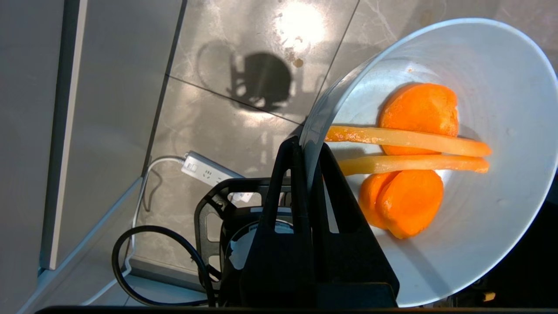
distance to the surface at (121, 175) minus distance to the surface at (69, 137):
9 inches
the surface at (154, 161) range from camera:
31 inches
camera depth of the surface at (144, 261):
36 inches
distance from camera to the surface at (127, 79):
17 inches
